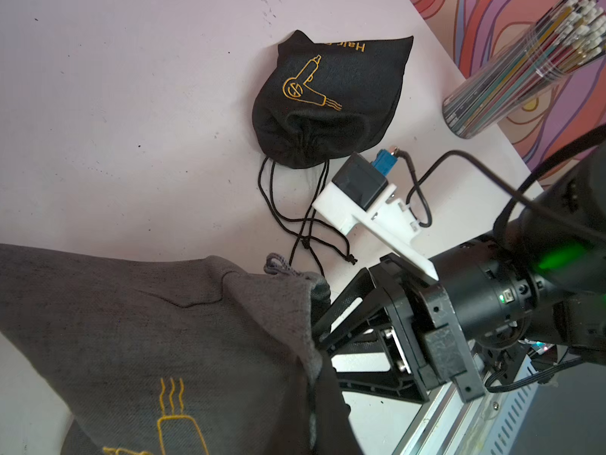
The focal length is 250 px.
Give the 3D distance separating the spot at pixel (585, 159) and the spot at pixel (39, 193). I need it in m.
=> 0.404
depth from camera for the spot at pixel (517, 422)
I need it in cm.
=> 34.8
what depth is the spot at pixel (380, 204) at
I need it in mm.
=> 167
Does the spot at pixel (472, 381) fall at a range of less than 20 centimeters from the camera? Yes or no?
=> yes
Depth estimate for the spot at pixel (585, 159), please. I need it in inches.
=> 4.7
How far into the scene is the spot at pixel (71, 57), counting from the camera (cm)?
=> 28.0
